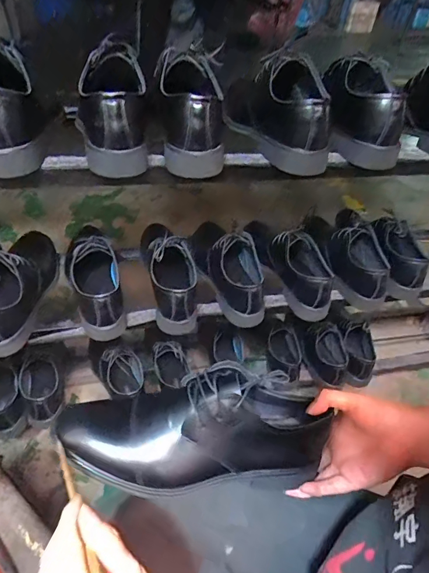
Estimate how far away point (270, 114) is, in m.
0.513
